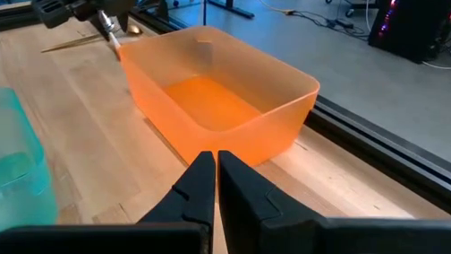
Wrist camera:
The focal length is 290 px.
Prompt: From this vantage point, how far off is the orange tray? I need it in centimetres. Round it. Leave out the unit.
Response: 36

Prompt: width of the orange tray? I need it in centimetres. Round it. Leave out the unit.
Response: 20

